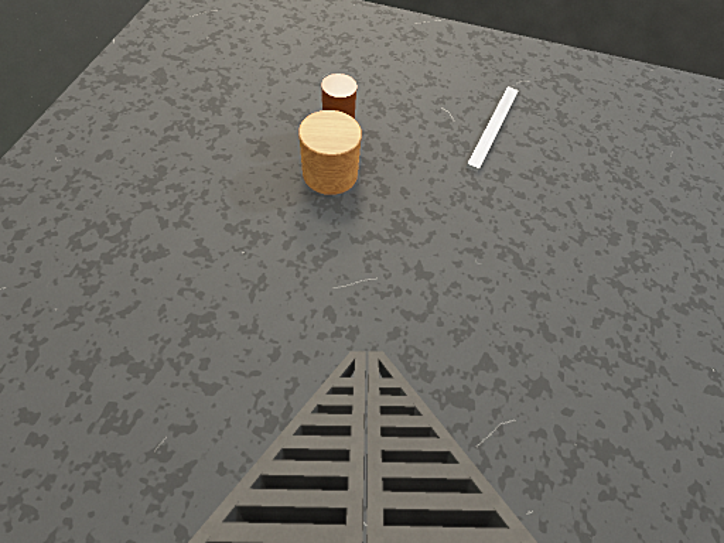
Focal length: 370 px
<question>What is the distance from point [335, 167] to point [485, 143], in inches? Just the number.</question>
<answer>7</answer>
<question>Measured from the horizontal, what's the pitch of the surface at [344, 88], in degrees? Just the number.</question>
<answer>1</answer>
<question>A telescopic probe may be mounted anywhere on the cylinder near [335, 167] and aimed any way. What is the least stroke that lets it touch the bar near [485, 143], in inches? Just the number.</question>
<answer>4</answer>
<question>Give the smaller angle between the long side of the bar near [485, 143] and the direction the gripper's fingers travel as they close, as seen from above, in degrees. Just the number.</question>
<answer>63</answer>
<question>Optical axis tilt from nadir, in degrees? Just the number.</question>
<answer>28</answer>
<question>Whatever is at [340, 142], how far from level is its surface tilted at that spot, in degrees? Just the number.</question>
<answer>0</answer>
